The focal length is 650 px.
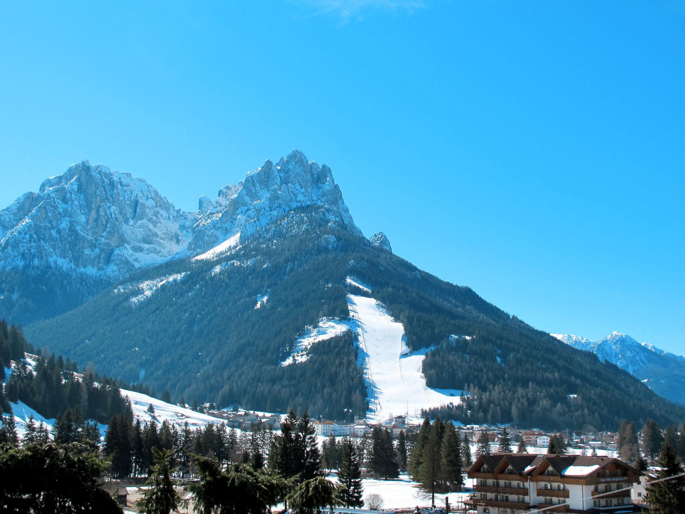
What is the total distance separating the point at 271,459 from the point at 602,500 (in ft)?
91.6

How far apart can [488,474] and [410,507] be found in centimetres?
1192

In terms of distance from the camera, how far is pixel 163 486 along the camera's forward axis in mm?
27625

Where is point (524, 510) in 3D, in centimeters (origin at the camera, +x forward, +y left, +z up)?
(5638, -1582, -2196)

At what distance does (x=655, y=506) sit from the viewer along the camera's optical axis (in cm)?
4356

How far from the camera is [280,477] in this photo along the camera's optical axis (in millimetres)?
29969

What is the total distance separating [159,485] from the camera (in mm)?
27562

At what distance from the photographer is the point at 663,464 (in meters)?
44.9

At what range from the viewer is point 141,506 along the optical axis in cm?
2741

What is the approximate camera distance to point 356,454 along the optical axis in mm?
77812

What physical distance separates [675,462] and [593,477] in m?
10.5

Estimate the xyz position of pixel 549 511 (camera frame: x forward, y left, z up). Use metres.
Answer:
(54.19, -17.26, -21.17)

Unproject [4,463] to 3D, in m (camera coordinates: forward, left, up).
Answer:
(24.66, 12.80, -7.82)

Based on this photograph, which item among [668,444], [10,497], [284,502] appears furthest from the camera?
[668,444]

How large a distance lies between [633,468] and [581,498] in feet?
21.7

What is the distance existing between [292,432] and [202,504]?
30.2 m

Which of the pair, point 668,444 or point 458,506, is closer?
point 668,444

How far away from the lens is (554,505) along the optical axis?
51.2 meters

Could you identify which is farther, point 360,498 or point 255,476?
point 360,498

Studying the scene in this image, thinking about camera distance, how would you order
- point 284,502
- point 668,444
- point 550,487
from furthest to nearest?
point 550,487 > point 668,444 > point 284,502

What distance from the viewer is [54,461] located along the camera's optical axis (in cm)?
2523

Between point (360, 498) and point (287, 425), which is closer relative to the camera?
point (287, 425)

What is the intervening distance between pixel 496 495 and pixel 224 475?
130ft
